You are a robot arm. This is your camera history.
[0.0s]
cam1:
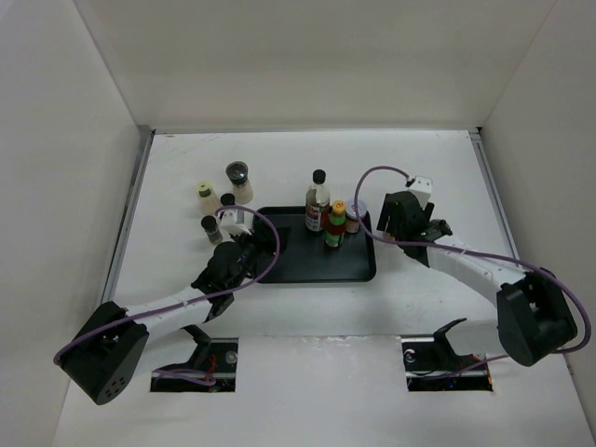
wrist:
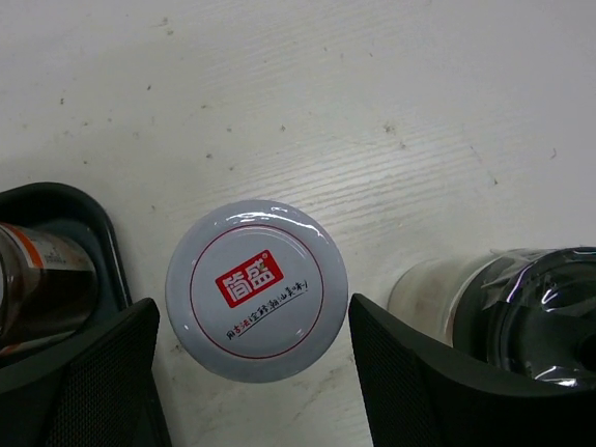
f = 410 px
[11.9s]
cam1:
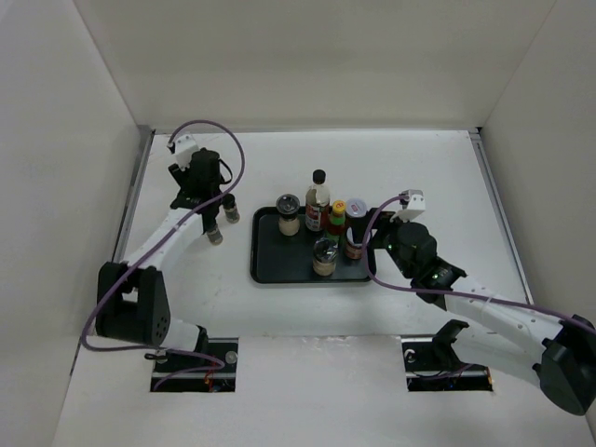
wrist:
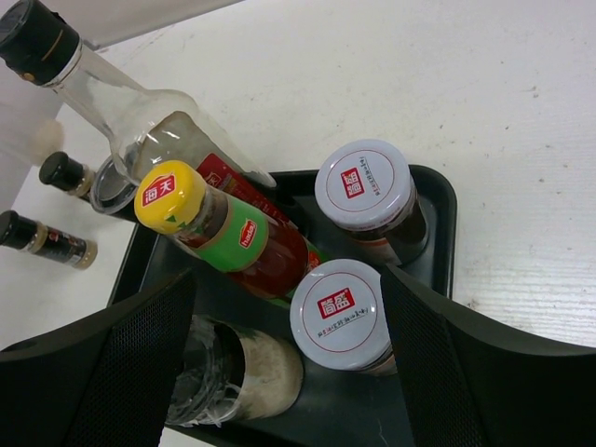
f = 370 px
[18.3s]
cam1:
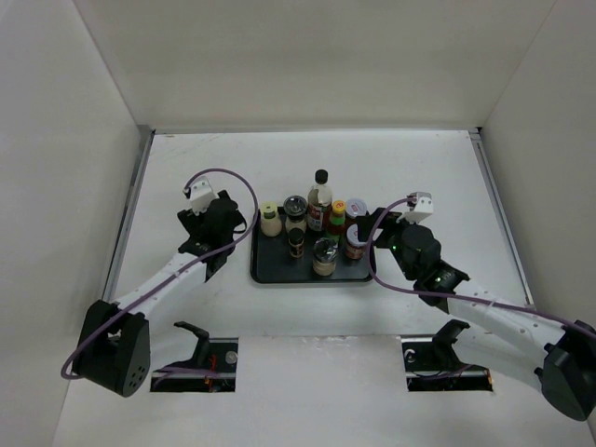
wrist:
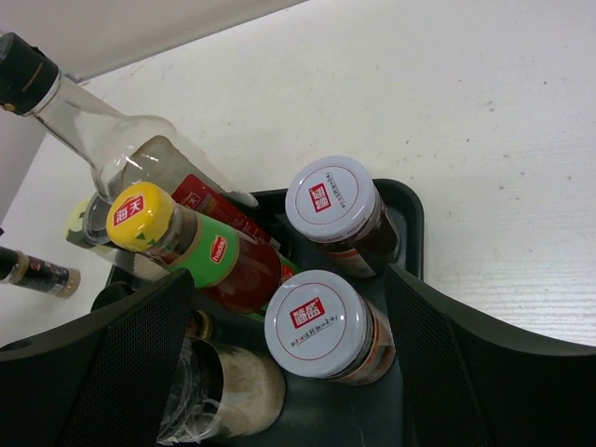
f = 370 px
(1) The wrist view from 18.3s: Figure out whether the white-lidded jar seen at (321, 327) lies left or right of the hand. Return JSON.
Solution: {"estimate": "right"}
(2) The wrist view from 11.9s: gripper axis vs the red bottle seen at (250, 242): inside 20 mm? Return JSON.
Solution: {"estimate": false}
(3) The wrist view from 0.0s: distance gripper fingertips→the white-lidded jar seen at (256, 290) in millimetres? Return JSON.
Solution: {"estimate_mm": 16}
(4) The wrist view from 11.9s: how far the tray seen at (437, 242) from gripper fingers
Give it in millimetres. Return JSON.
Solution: {"estimate_mm": 179}
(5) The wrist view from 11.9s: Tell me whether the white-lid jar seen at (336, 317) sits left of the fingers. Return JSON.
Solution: {"estimate": false}
